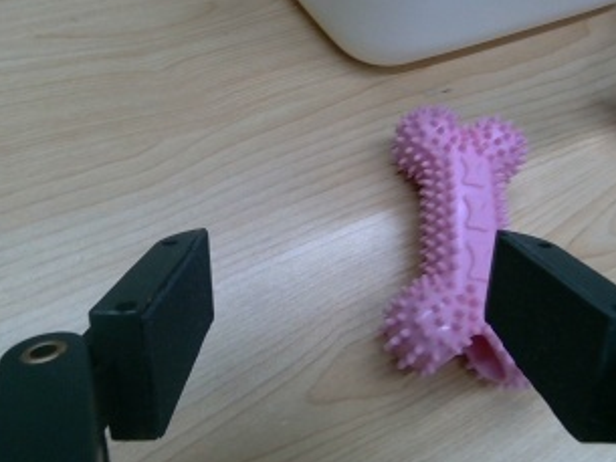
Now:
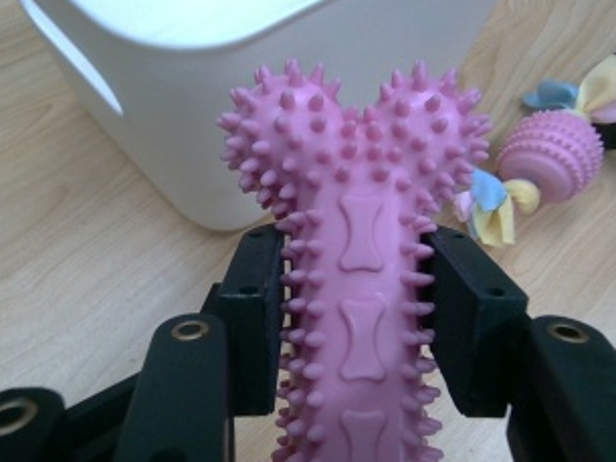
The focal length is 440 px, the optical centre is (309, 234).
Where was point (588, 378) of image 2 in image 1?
on the gripper
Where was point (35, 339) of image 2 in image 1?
[154, 109]
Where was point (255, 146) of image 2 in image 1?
moved
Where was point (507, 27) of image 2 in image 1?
out of view
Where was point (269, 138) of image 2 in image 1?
moved
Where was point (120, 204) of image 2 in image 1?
[264, 28]
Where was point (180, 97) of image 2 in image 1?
out of view
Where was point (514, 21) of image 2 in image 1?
out of view
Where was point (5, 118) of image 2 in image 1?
out of view
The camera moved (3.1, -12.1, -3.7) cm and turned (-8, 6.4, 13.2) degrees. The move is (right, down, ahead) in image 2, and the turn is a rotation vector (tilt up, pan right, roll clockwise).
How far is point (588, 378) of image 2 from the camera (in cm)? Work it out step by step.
Match in image 1: it moves with the camera, so can't triangulate
Depth by eye ≈ 5.6 cm
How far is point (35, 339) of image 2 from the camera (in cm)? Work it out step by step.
Match in image 1: (154, 109)
Lens distortion: small
Corrected for the turn = (154, 109) rotated by (8, -6.4, -13.2) degrees = (53, 81)
Disparity in y = 81 - 339 = -258 px
Pixels from centre = 81 - 234 = -153 px
Depth = (focal length * move down - pixels from centre * move ahead) / disparity = (440 * (-12.1) - (-153) * (-3.7)) / (-258) = (-5324 - 566.1) / (-258) = -5890.1 / (-258) = 22.8 cm
